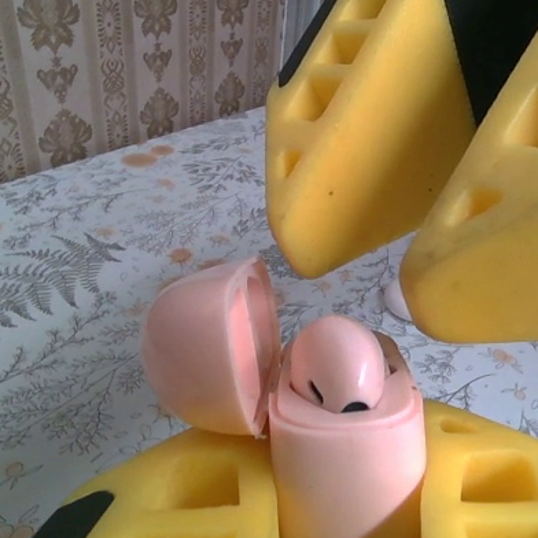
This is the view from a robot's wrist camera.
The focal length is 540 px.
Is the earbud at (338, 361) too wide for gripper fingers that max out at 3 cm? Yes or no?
No.
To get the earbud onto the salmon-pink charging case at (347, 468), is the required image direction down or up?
down
